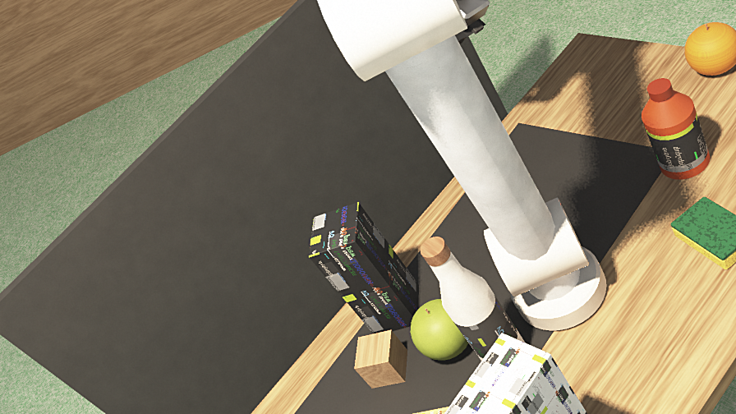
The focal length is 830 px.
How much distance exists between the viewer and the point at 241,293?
5.109ft

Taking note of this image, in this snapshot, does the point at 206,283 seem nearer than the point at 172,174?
No

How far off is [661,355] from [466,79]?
0.438 metres

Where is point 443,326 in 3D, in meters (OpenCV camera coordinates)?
(0.098, 0.155, 1.072)

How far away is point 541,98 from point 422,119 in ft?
2.118

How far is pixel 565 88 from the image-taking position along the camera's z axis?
1.380 m

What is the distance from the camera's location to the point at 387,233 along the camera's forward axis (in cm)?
174.9

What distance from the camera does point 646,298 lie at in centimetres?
103.6

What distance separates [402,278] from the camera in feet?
3.880

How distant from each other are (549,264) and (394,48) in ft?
1.361

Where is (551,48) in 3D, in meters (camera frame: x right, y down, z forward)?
(0.603, -0.519, 2.721)

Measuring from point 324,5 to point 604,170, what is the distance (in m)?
0.659

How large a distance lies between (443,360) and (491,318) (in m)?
0.141

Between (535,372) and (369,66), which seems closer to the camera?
(369,66)

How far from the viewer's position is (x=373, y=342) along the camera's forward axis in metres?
1.135

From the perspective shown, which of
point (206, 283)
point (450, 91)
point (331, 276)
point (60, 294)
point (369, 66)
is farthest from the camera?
point (206, 283)

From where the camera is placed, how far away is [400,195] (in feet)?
5.721

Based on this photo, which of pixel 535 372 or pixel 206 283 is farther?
pixel 206 283

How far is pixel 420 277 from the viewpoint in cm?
124.8

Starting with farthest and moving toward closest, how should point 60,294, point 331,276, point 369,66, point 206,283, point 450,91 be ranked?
point 206,283
point 60,294
point 331,276
point 450,91
point 369,66

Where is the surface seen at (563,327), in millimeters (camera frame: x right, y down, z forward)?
(248, 153, 1055)

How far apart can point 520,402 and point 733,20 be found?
1.993m

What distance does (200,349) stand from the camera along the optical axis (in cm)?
153.2
